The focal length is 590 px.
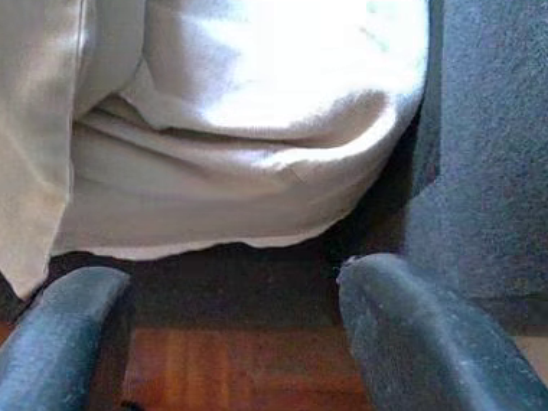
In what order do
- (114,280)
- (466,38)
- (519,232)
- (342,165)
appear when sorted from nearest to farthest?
(114,280) → (519,232) → (466,38) → (342,165)

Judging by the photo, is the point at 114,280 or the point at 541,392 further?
the point at 114,280

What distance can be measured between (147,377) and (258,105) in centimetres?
48.2

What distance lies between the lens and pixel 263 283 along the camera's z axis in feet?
1.42

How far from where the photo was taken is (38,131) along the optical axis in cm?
19.2

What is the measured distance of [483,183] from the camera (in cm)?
21.5

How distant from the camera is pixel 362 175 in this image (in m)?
0.31

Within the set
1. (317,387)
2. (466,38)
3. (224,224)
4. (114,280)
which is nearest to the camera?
(114,280)

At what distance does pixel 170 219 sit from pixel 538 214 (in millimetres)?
191

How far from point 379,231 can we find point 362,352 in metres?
0.25

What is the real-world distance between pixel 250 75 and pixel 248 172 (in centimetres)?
4.2

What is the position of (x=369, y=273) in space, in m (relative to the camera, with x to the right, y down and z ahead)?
(0.015, 0.011, 0.096)

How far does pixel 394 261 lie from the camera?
3.76 inches

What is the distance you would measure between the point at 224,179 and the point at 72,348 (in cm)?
20.2

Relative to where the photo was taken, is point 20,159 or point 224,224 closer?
point 20,159

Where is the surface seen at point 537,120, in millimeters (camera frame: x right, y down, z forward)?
(76, -24, 178)

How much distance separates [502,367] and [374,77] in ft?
0.75

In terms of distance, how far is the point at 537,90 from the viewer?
177 millimetres

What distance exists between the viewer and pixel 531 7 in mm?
179

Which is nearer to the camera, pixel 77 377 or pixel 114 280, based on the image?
pixel 77 377

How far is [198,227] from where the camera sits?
0.33m

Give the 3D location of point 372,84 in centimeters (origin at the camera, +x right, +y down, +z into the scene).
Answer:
(4.5, -5.6, 28.0)

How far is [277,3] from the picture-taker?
26.4cm
